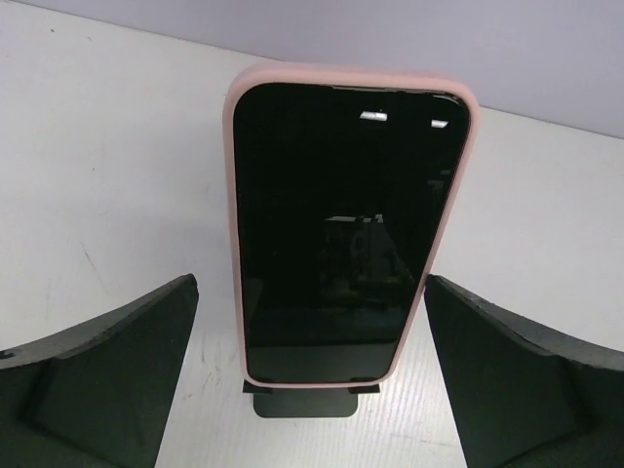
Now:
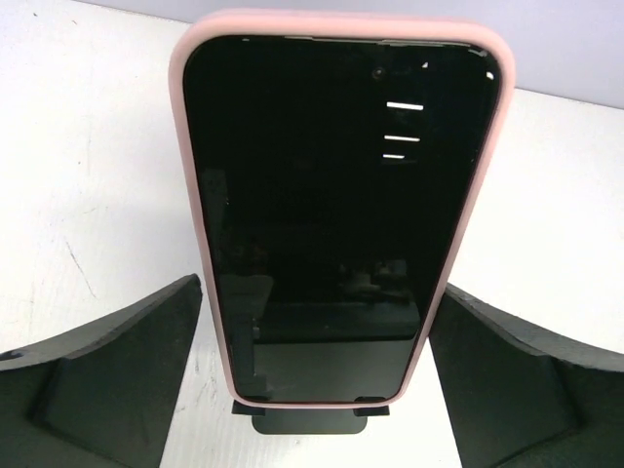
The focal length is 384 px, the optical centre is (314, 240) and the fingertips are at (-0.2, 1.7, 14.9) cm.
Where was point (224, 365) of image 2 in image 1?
[240, 346]
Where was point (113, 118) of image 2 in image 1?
[125, 128]
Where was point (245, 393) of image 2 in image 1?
[255, 374]
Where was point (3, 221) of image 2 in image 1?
[20, 222]
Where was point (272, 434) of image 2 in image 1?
[272, 418]
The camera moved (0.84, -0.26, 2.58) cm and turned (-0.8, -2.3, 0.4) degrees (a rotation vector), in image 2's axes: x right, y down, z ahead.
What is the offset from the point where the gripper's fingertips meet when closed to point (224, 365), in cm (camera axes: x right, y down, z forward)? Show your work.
In image 1: (240, 346)
Lens distortion: small
Without the rotation = (240, 346) rotated by (0.8, 2.3, -0.4) degrees = (257, 340)
Parallax in x = 257 - 224 = 33 px
Pixels from centre = 257 - 314 = -57 px
Depth = (focal length * move right - pixels from centre * move ahead) / parallax = (384 * 0.84 - (-57) * 2.58) / 33 = (322.56 - (-147.06)) / 33 = 469.62 / 33 = 14.2 cm
Right of the camera = (x - centre x) * depth / focal length = (224 - 314) * 14.2 / 384 = -3.3 cm
Down from the camera = (y - centre y) * depth / focal length = (365 - 240) * 14.2 / 384 = 4.6 cm
From the fingertips = (right, down, depth) - fingertips = (-3.3, 4.6, 14.2) - (-0.2, 1.7, 14.9) = (-3.1, 2.9, -0.7) cm
Would the fingertips close on that exact spot? maybe
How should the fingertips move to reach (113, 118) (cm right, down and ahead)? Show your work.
In image 1: (125, 128)
Lens distortion: small
Without the rotation = (125, 128) rotated by (0.8, 2.3, -0.4) degrees = (142, 126)
Parallax in x = 142 - 113 = 29 px
Pixels from centre = 142 - 314 = -172 px
Depth = (focal length * move right - pixels from centre * move ahead) / parallax = (384 * 0.84 - (-172) * 2.58) / 29 = (322.56 - (-443.76)) / 29 = 766.32 / 29 = 26.4 cm
Right of the camera ~ -14.0 cm
Down from the camera ~ -8.5 cm
From the fingertips = (right, down, depth) - fingertips = (-14.0, -8.5, 26.4) - (-0.2, 1.7, 14.9) = (-13.8, -10.2, 11.5) cm
Would the fingertips close on that exact spot? no
